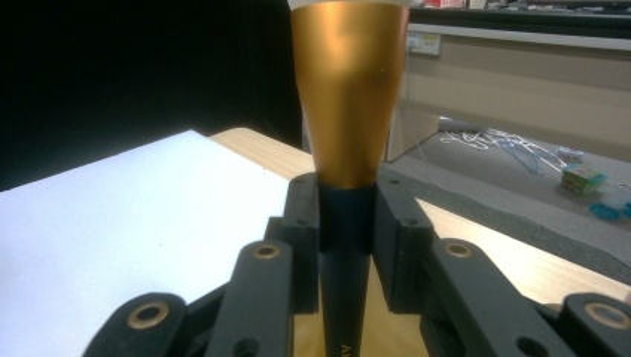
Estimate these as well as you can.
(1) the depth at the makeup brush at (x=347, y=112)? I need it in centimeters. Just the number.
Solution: 7.8
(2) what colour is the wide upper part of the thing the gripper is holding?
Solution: it's a shiny gold colour.
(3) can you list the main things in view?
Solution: there's a gripper holding a tapered gold and black object, a white sheet on a wooden table, a wall socket, and some white cables and a small green box on the floor.
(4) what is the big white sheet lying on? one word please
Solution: table
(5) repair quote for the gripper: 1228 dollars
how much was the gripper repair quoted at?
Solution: the repair was quoted at 1228 dollars.
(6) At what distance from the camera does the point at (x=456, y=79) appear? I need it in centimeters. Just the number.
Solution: 140.0
